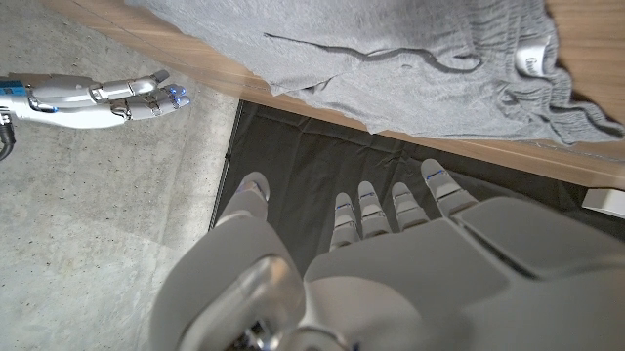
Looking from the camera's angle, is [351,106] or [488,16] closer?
[488,16]

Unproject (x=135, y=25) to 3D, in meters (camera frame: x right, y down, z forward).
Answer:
(-0.403, -0.334, 0.491)

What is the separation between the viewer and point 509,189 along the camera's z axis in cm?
59.7

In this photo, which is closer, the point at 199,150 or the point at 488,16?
the point at 488,16

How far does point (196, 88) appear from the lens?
953 mm

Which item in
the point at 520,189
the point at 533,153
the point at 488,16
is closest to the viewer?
the point at 488,16

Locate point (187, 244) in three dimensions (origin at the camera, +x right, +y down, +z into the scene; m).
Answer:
(-0.677, 0.291, 1.172)

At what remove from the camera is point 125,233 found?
0.892 meters

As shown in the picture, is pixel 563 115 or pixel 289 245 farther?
pixel 289 245

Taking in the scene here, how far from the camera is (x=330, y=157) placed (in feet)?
2.721

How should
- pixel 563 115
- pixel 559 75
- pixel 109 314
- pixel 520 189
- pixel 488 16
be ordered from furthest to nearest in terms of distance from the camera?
1. pixel 109 314
2. pixel 520 189
3. pixel 563 115
4. pixel 559 75
5. pixel 488 16

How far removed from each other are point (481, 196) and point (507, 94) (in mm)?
507

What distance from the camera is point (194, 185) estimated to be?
3.579ft

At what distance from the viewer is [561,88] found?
200 mm

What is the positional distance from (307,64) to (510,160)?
20.98 inches

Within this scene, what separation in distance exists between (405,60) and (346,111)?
0.286m

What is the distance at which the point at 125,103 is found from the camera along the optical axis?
32.5 centimetres

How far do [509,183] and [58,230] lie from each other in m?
1.396

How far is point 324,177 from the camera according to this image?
836mm

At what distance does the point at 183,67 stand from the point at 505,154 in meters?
0.992

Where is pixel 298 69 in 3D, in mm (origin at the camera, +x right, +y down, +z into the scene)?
(-25, -183, 371)

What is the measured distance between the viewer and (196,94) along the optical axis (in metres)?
0.961

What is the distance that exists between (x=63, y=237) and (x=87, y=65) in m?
0.528
